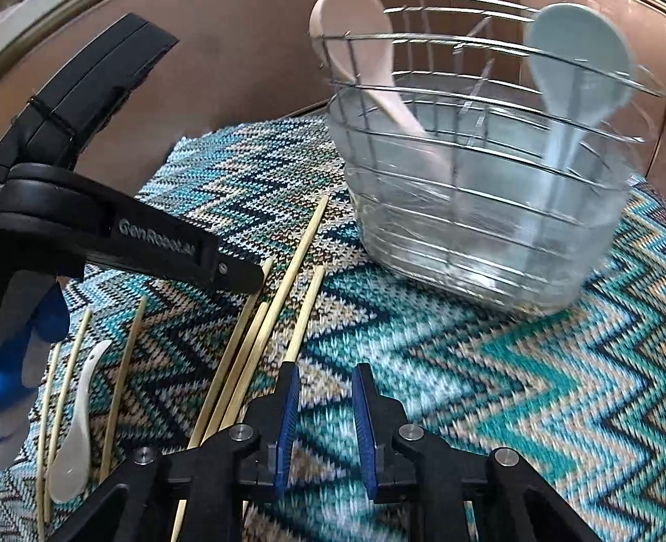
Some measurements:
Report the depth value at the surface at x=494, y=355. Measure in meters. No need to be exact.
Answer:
0.14
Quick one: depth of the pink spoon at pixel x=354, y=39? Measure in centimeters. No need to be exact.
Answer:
9
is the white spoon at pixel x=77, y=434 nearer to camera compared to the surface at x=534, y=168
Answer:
Nope
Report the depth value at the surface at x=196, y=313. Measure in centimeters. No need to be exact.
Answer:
19
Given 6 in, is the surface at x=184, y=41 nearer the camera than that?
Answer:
Nope
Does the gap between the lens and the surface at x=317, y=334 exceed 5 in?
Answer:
Yep
